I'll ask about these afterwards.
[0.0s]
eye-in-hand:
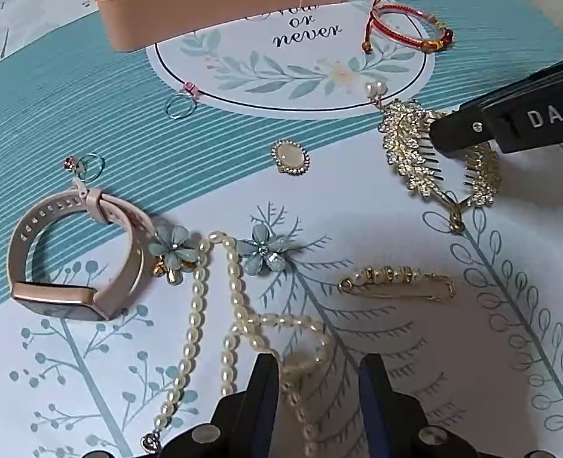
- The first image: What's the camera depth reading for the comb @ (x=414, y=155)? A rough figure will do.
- 18cm.
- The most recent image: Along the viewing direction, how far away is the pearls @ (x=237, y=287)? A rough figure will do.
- 15cm.
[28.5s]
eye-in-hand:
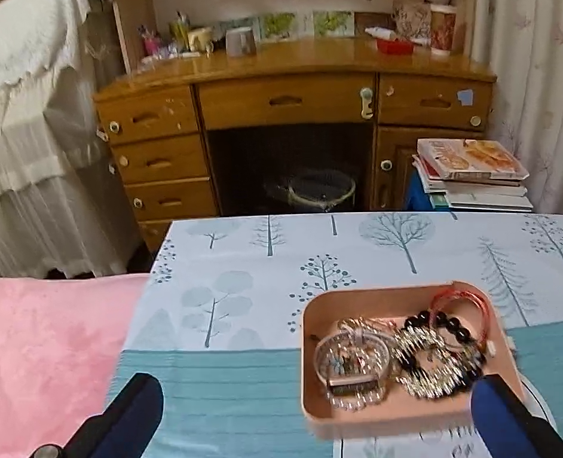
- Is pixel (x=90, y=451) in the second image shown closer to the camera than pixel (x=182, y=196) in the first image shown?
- Yes.
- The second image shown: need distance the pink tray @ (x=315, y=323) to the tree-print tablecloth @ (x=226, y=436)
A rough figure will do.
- 13cm.
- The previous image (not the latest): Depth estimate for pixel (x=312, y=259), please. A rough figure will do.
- 16cm.
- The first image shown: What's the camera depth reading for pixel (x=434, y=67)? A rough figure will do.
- 22cm.
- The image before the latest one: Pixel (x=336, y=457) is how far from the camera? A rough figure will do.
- 12cm.
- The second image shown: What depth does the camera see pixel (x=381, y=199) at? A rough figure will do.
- 116cm.
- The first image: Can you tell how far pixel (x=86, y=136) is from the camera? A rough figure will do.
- 19cm.
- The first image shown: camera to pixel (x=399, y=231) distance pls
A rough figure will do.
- 17cm.
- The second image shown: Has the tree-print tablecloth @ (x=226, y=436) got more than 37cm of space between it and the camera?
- No.
